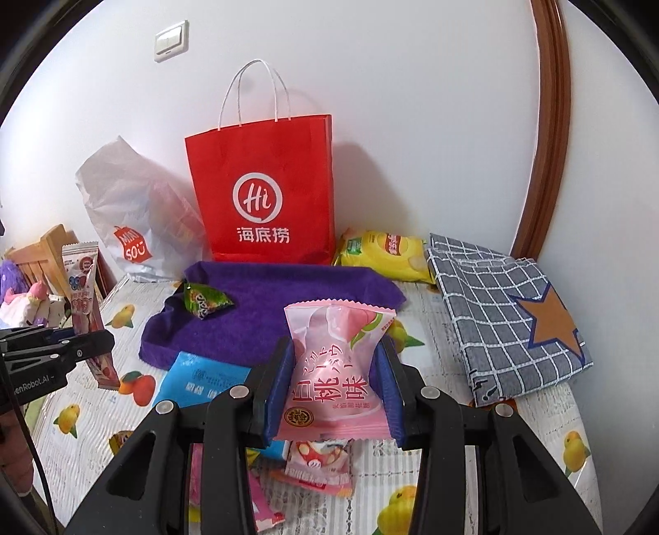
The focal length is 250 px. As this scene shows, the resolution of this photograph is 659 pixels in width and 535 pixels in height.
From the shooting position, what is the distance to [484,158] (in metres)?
0.411

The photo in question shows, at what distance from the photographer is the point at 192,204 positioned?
0.481 m

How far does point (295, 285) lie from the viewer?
431 mm

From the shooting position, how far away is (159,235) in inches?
14.59

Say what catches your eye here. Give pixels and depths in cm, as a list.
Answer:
- pink peach snack packet (336,370): 10.0 cm
- yellow chip bag (383,251): 44.8 cm
- grey checked cloth (506,313): 34.9 cm

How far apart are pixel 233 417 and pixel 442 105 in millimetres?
525

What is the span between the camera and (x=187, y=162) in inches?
17.17

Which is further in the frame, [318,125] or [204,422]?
[318,125]

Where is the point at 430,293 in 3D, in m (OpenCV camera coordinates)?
(0.164, 0.023, 0.416)

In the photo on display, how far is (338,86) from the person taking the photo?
0.355m

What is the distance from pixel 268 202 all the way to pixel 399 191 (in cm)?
25.8

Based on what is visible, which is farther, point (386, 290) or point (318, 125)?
point (386, 290)

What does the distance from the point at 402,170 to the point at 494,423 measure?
47.3 centimetres

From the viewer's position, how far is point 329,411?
94 mm

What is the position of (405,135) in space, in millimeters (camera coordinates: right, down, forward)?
(132, -269, 405)

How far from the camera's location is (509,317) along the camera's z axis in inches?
13.44

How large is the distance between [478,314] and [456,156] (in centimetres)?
30.8

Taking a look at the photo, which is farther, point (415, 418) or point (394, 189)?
point (394, 189)
